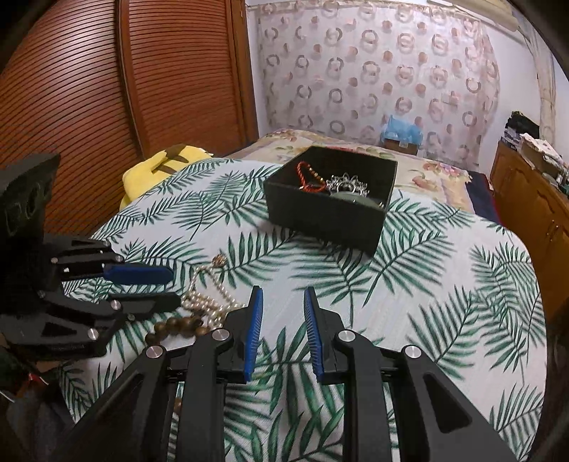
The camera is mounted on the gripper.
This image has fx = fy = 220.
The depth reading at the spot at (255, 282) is 20.1 cm.
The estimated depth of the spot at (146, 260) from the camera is 23.5 cm.
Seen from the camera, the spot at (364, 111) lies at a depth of 166.7 cm.
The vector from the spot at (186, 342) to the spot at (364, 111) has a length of 214.2 cm.
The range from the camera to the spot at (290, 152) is 116.2 cm.
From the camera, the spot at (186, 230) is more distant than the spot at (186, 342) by 11.4 cm.
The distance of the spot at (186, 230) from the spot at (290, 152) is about 102.2 cm.
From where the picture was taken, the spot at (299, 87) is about 177.1 cm away.
